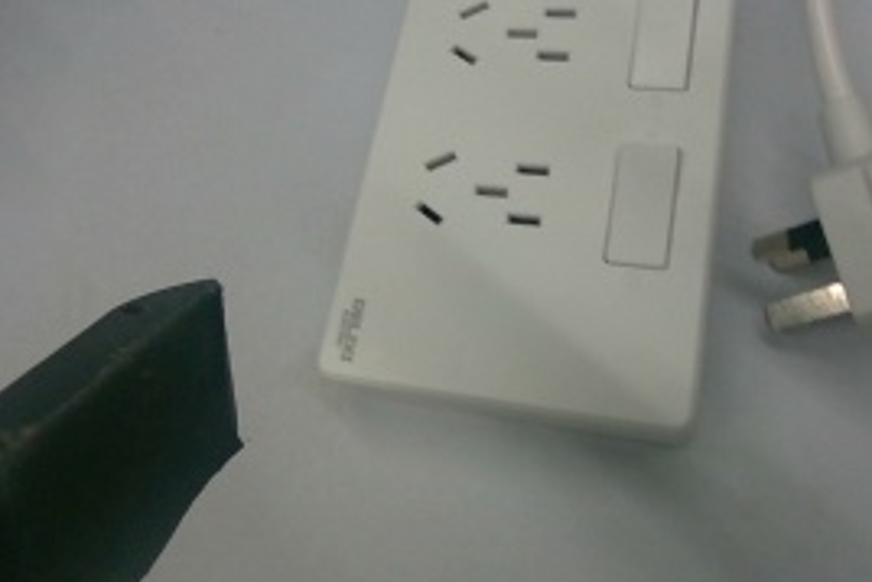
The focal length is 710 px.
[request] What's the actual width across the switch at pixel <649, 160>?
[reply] 13mm
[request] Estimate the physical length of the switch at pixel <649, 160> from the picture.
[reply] 28mm
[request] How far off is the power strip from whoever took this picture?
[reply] 158mm
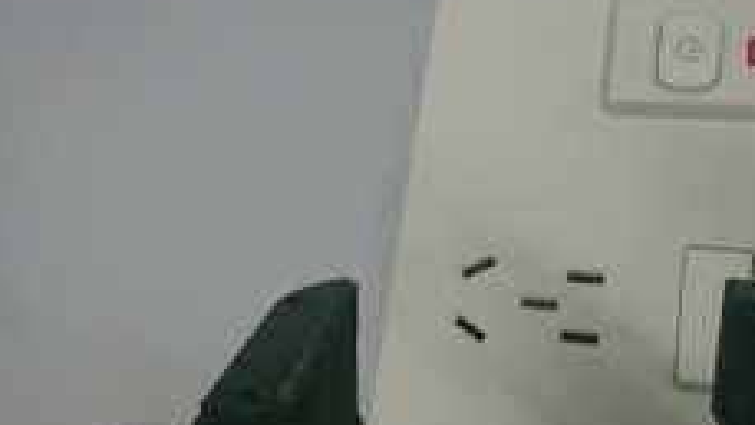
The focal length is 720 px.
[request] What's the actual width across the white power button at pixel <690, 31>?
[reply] 13mm
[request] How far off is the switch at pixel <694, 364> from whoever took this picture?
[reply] 139mm
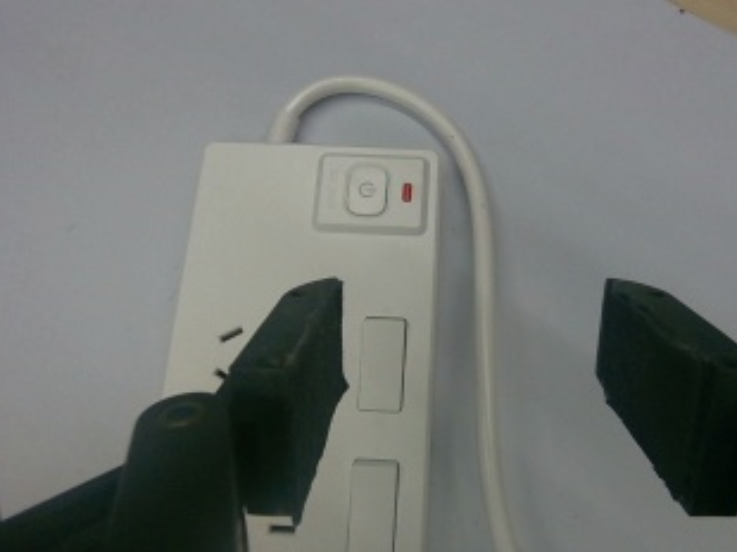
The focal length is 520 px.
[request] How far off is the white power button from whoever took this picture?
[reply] 181mm
